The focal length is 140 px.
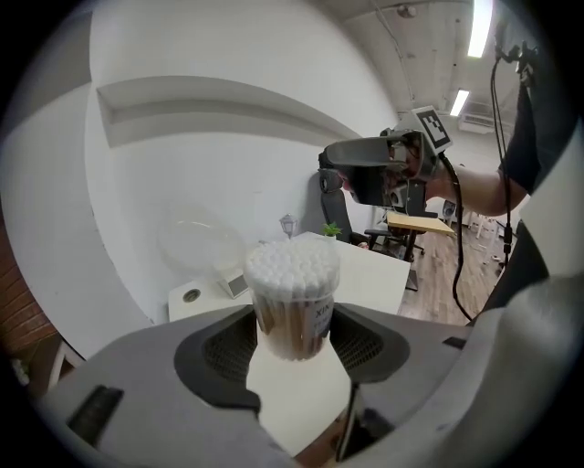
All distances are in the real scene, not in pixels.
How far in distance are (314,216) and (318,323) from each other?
3.337 ft

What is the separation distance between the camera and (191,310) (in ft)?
1.12

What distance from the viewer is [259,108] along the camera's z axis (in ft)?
1.84

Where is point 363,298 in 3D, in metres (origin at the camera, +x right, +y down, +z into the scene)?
(0.216, 0.202, 0.372)

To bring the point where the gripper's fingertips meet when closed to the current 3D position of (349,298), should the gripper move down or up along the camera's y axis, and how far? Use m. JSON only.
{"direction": "down", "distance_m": 0.148}

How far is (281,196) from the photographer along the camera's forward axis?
798mm

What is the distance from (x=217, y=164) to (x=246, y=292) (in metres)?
0.53

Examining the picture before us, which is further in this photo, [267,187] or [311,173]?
[311,173]

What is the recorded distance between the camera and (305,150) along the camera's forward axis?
85.2cm

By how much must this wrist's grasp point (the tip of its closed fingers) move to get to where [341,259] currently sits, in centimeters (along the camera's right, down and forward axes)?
(20.7, 6.4, 47.2)

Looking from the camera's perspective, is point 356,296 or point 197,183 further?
point 197,183

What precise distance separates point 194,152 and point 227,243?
1.404 ft

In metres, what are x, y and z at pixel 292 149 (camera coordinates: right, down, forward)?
(-0.004, -0.516, 0.778)

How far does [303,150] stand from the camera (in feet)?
2.76

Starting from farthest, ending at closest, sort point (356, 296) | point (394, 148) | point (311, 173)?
point (311, 173) → point (356, 296) → point (394, 148)

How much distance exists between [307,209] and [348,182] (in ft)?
2.58

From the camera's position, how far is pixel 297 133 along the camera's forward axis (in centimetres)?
77.8

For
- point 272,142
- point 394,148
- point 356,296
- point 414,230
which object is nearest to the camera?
point 394,148

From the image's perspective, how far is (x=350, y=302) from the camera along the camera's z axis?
36.6 centimetres

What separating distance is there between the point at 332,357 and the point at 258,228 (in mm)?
643

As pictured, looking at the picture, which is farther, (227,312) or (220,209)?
(220,209)

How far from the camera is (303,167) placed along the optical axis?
874mm

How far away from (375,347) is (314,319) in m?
0.03

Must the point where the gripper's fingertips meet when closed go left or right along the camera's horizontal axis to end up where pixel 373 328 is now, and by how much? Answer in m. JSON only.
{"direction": "right", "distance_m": 0.031}

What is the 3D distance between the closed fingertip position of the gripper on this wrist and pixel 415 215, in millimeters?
186

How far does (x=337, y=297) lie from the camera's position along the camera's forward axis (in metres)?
0.39

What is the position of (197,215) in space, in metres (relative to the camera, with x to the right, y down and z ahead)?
(-0.398, -0.072, 0.504)
